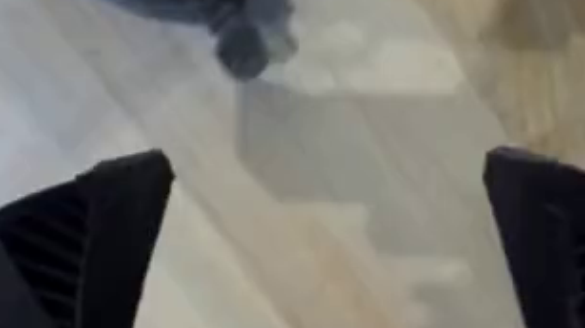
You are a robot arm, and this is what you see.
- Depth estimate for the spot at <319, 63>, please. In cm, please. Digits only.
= 28.2
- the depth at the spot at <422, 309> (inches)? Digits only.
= 12.5
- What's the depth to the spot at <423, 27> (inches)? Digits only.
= 10.5
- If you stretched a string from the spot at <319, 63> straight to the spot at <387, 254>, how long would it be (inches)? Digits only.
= 3.6
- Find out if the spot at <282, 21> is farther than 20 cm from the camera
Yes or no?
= Yes
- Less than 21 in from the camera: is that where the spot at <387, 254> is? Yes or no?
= Yes
